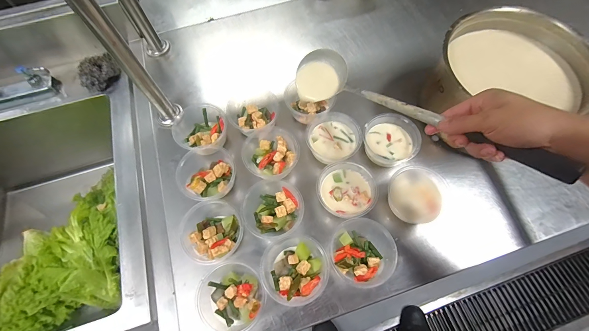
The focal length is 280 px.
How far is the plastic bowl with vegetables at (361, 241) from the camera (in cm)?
45.0
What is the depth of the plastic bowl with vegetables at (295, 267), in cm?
44.6
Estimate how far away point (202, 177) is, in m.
0.48
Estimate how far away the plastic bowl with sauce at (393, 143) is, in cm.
53.3
